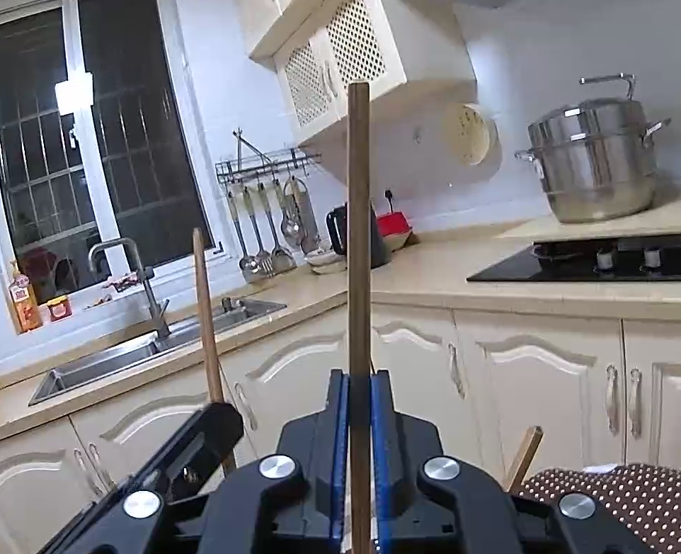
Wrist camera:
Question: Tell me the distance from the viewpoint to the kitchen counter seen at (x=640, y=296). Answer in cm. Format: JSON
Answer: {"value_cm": 56.1}

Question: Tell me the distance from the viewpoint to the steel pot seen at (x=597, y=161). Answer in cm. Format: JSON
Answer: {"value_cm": 75.3}

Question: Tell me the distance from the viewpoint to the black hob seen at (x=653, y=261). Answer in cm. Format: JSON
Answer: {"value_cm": 60.2}

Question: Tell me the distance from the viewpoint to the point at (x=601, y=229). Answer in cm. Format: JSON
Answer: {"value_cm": 71.4}

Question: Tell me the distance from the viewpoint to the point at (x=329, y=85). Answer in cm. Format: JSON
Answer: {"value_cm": 150.4}

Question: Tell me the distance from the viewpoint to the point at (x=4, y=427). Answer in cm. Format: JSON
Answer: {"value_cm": 79.4}

